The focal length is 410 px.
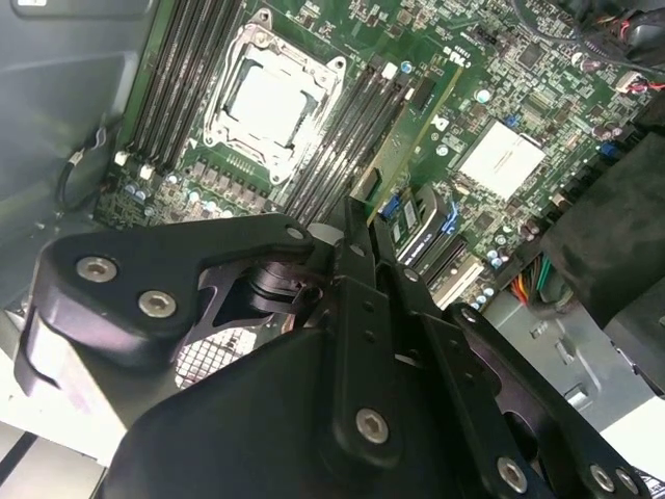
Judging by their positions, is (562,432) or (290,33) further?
(290,33)

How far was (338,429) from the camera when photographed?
60 millimetres

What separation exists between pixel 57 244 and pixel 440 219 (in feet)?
0.694

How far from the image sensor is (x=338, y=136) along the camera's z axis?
0.294 m

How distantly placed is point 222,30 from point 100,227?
19.5cm

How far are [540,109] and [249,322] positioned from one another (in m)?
0.260

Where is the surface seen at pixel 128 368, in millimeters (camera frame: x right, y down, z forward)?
(-34, 20, 68)

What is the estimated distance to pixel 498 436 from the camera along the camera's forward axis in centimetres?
7.2

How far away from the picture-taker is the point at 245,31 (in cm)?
26.4

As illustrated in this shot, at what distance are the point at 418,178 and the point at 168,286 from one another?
0.256 m

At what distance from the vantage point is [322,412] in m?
0.067

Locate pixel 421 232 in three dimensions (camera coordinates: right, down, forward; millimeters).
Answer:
(55, -9, 251)

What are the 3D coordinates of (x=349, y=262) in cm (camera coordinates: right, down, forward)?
(0.5, 0.4, 11.4)

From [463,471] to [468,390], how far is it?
0.67 inches

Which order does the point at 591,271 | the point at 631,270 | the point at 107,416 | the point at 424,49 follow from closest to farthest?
1. the point at 107,416
2. the point at 631,270
3. the point at 591,271
4. the point at 424,49

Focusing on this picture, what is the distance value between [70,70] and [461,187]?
0.848 ft

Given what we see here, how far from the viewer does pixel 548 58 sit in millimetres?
260

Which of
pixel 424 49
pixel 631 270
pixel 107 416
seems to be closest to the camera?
pixel 107 416

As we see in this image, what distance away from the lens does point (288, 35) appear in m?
0.266

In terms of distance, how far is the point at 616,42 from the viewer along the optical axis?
24.8 cm

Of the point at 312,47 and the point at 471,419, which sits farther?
the point at 312,47

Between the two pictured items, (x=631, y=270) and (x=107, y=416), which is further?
(x=631, y=270)

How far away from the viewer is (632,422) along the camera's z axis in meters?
0.211
